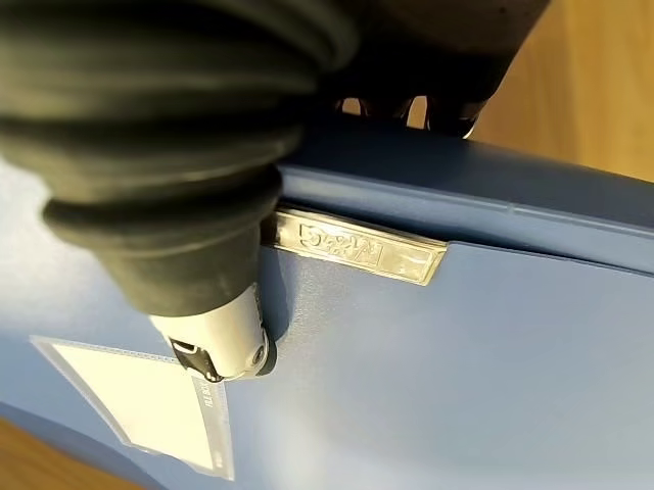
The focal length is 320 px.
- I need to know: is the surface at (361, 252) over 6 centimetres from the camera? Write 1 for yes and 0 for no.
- 1
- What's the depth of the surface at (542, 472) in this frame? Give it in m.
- I'd say 0.134 metres.
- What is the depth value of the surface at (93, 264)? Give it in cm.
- About 9.3 centimetres from the camera.
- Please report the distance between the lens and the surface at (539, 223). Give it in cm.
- 7.1 centimetres.
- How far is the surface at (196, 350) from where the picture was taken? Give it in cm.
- It's 8.7 centimetres away.
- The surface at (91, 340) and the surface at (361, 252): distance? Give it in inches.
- Looks like 4.2 inches.
